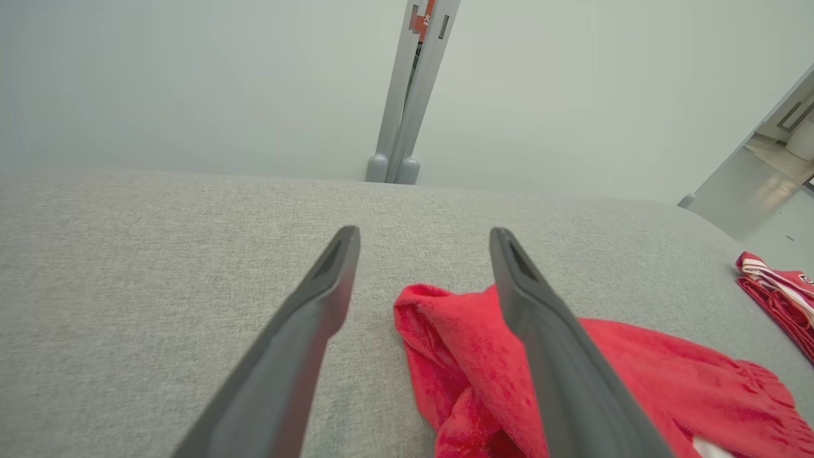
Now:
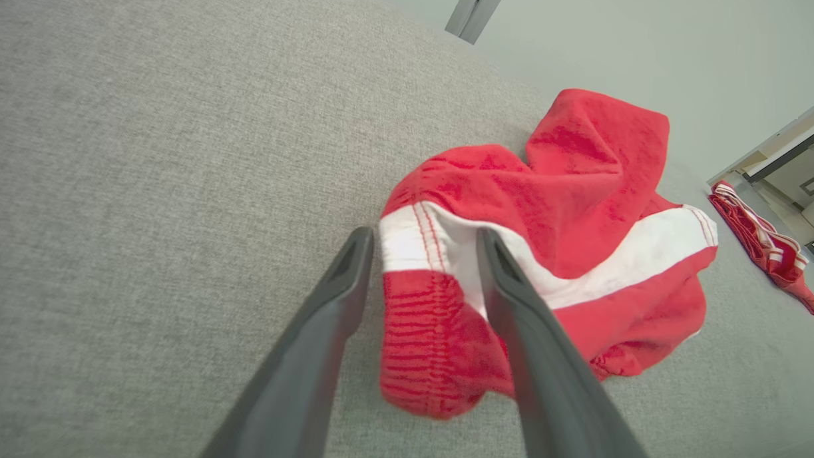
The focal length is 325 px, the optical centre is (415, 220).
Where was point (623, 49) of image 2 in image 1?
[578, 96]
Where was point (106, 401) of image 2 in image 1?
out of view
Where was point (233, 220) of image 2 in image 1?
out of view
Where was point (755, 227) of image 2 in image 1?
[806, 315]
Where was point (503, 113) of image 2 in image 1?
hidden
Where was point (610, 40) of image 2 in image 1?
[562, 92]
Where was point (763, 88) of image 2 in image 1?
[736, 86]
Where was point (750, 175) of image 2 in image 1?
hidden
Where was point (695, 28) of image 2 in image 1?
[649, 54]
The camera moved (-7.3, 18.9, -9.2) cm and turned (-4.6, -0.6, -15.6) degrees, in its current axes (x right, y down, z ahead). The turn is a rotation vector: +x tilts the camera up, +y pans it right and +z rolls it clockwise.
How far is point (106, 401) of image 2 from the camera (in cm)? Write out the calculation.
In image 1: out of view, so can't triangulate
Depth by eye: about 9.3 cm
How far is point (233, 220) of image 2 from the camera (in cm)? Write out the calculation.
In image 1: out of view, so can't triangulate
Depth by eye: about 13.4 cm
